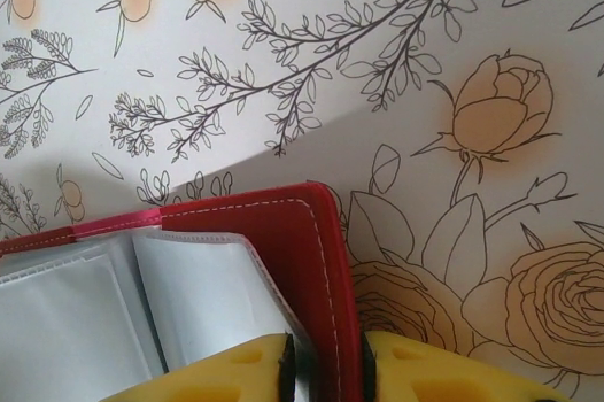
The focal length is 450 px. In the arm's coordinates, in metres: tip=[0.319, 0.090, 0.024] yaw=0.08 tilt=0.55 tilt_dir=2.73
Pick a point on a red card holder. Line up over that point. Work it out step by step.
Red card holder: at (291, 225)
Spot straight below the gripper: (327, 352)
Offset right in the image ≈ -0.010 m
Offset up in the image ≈ 0.026 m
Image right, in the arm's axes = (cos(yaw), sin(yaw)) = (cos(0.08), sin(0.08)) = (0.997, 0.080)
Image up, in the arm's axes = (-sin(yaw), cos(yaw)) = (-0.080, 0.997)
Move = offset right × image right + offset up × image up = -0.010 × (0.997, 0.080) + 0.026 × (-0.080, 0.997) = (-0.012, 0.025) m
Target = tip + move = (0.319, 0.090) + (-0.012, 0.025) = (0.307, 0.115) m
Distance to move = √((-0.012)² + 0.025²) = 0.028 m
Lined up already (within 0.02 m)? 0.028 ≥ 0.02, so no
